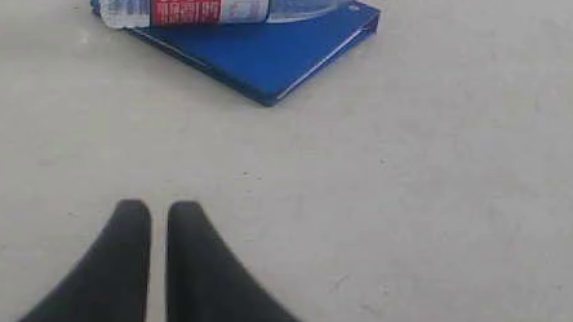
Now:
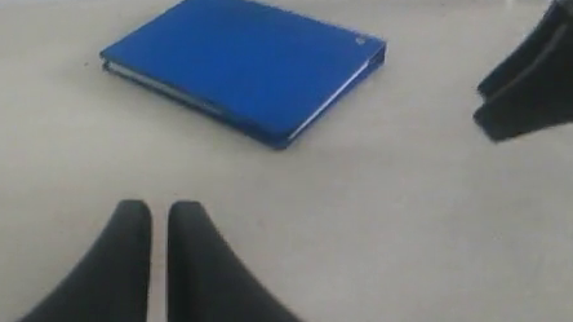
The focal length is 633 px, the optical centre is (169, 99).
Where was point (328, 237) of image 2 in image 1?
[310, 194]
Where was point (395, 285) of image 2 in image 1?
[372, 243]
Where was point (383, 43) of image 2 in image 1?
[377, 12]
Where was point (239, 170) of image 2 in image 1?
[227, 125]
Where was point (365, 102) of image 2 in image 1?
[355, 68]
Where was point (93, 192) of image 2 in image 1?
[80, 136]
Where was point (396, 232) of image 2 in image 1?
[377, 194]
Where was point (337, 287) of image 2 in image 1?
[316, 242]
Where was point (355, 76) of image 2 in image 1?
[347, 41]
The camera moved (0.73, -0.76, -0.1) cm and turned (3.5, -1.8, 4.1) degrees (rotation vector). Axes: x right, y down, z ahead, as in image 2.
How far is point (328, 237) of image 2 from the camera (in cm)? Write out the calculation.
Match in image 1: (310, 194)
Lens distortion: small
With the camera's turn undone = (310, 194) rotated by (-3.5, 1.8, -4.1) degrees = (341, 224)
Parallax in x = 341 - 328 = 13 px
Pixels from centre = 341 - 169 = 172 px
Depth = (focal length · move right - pixels from centre · move ahead) / parallax = (633 · 0.73 - 172 · (-0.1)) / 13 = (462.09 - (-17.2)) / 13 = 479.29 / 13 = 36.9 cm
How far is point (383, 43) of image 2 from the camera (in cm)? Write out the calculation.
Match in image 1: (377, 12)
Lens distortion: small
With the camera's turn undone = (377, 12) rotated by (-3.5, 1.8, -4.1) degrees = (392, 35)
Parallax in x = 392 - 383 = 9 px, too small to triangulate
Estimated depth ≈ 52.6 cm
